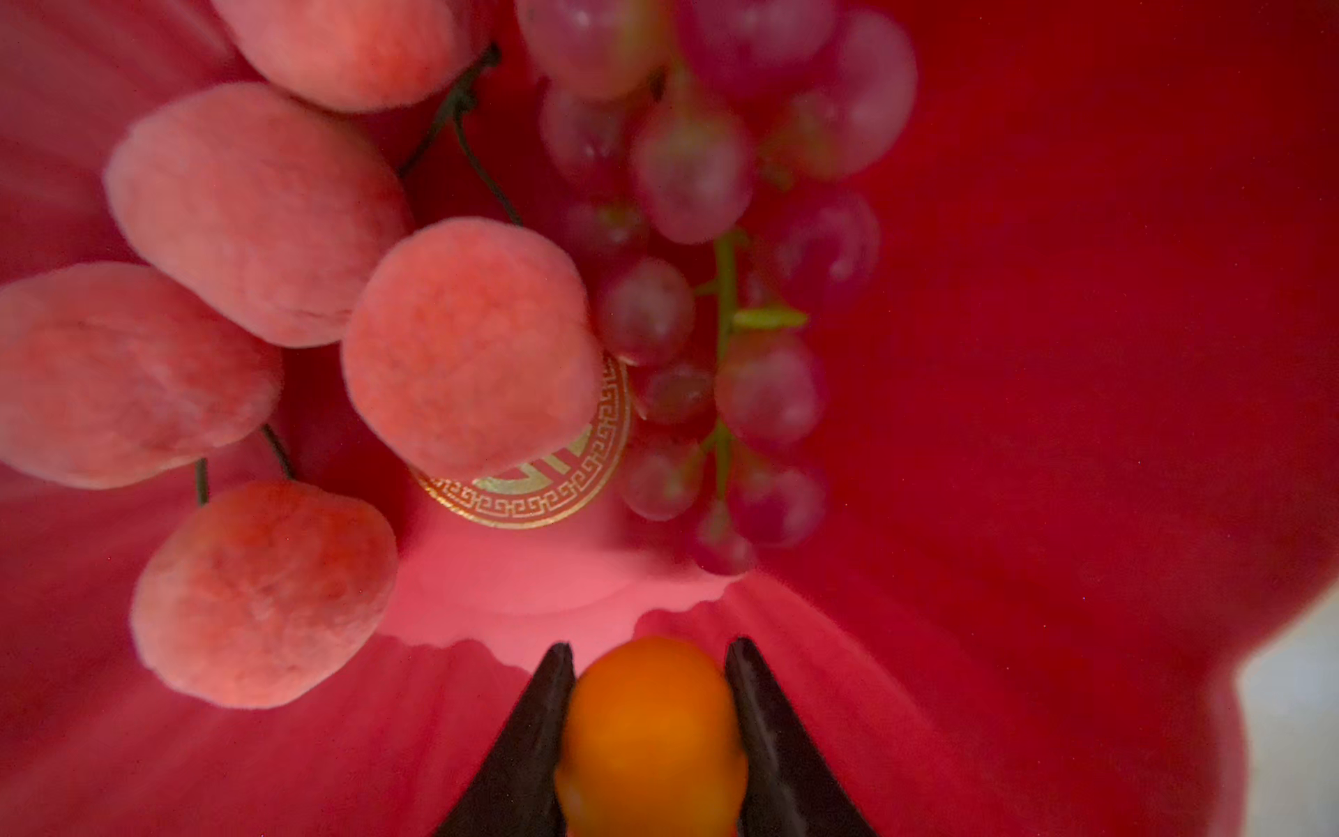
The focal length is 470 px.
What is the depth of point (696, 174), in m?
0.06
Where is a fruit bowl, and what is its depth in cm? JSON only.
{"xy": [1071, 446], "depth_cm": 7.0}
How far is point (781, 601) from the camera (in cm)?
10.5
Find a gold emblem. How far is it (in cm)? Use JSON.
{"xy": [541, 492], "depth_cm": 11.4}
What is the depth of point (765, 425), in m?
0.08
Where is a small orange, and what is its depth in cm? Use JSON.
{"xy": [653, 765], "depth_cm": 6.8}
